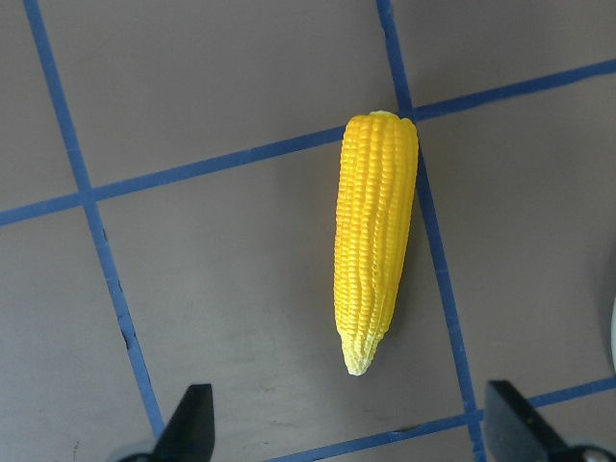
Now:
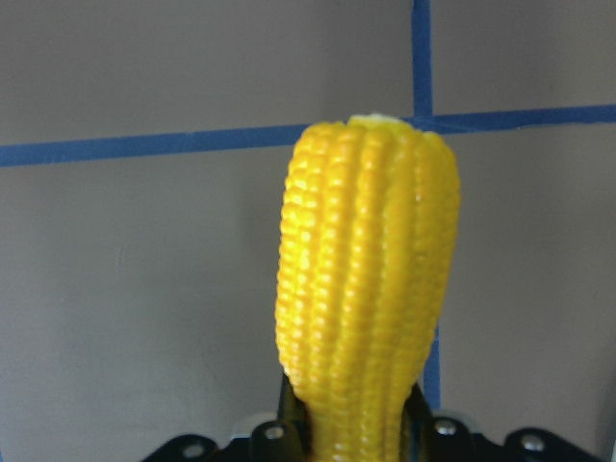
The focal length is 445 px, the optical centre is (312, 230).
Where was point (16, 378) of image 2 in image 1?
[157, 334]
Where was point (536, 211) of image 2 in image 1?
[504, 163]
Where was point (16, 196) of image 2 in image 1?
[144, 210]
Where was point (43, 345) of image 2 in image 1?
[172, 308]
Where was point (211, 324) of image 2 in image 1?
[281, 279]
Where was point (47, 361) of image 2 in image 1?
[176, 319]
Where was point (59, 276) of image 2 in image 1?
[176, 259]
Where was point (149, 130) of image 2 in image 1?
[222, 152]
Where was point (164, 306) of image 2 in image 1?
[247, 271]
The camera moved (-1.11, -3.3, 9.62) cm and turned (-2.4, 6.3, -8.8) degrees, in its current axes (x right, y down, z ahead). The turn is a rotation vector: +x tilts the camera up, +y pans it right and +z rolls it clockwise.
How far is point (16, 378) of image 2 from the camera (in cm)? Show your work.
Same point in image 1: (157, 334)
Lens distortion: small
Without the rotation = (157, 334) rotated by (2.4, -6.3, 8.8) degrees = (88, 289)
Disparity in y = 289 - 378 = -89 px
Pixels from centre = 289 - 230 = 59 px
Depth = (focal length · move down - pixels from centre · move ahead) / disparity = (445 · (-3.3) - 59 · 9.62) / (-89) = (-1468.5 - 567.58) / (-89) = -2036.08 / (-89) = 22.9 cm
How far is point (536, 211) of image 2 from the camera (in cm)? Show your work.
Same point in image 1: (504, 163)
Lens distortion: small
Without the rotation = (504, 163) rotated by (2.4, -6.3, 8.8) degrees = (458, 173)
Disparity in x = 458 - 536 = -78 px
Pixels from centre = 458 - 312 = 146 px
Depth = (focal length · move right - pixels from centre · move ahead) / disparity = (445 · (-1.11) - 146 · 9.62) / (-78) = (-493.95 - 1404.52) / (-78) = -1898.47 / (-78) = 24.3 cm
